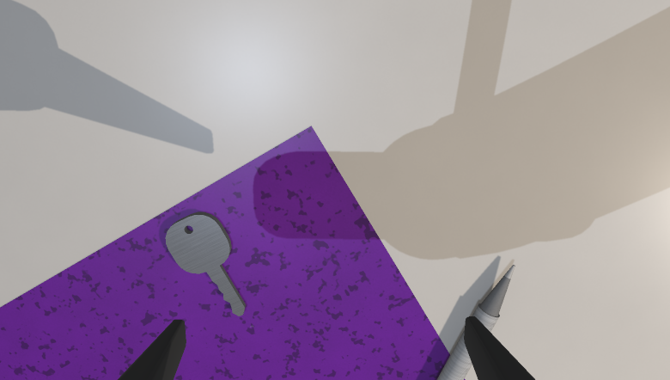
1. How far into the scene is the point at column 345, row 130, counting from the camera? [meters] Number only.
0.244
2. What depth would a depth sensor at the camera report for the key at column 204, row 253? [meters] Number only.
0.258
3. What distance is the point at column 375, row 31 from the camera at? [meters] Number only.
0.231
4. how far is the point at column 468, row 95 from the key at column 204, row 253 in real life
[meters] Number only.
0.137
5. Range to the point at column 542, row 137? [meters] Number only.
0.243
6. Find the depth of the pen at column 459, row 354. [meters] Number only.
0.264
